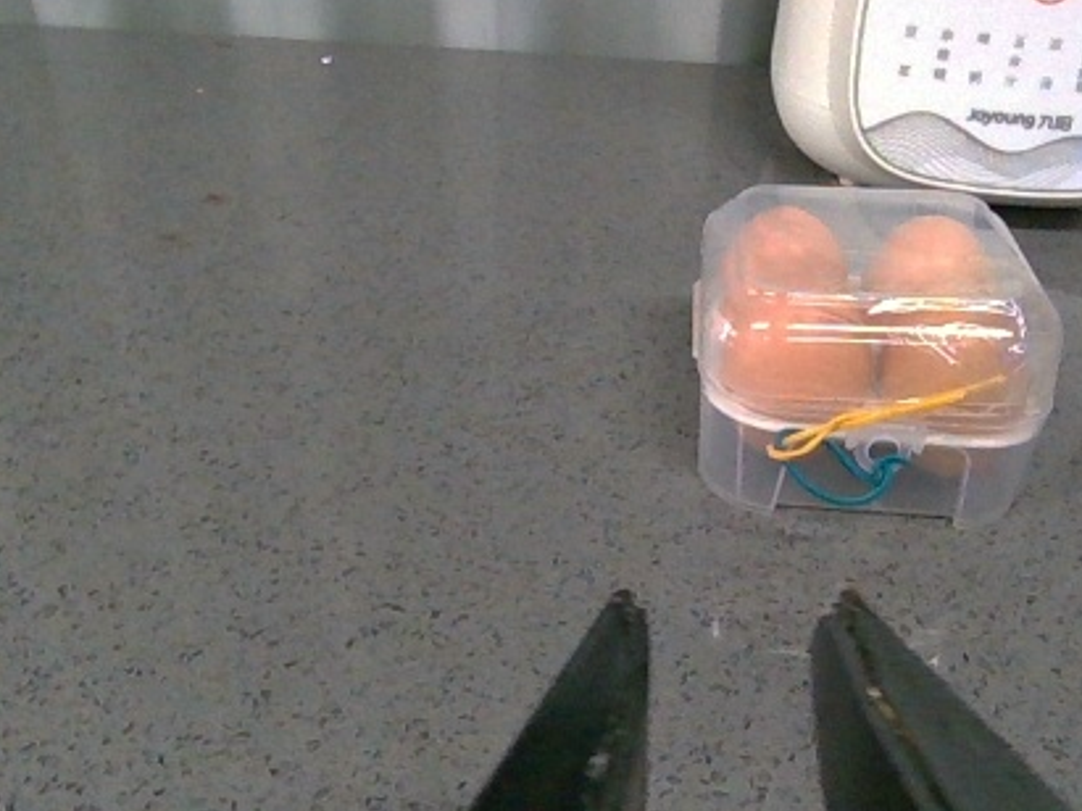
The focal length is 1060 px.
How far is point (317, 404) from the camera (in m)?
0.34
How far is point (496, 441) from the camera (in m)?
0.33
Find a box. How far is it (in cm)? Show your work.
Pixel: (877, 327)
Edge pixels: (693, 340), (1055, 364)
Size in pixels = √((1055 - 693)² + (364 - 340)²) = 363 px
True size ≈ 9.9 cm
Distance = focal length × true size / size in pixels = 1060 × 9.9 / 363 = 28.9 cm
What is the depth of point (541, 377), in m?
0.36
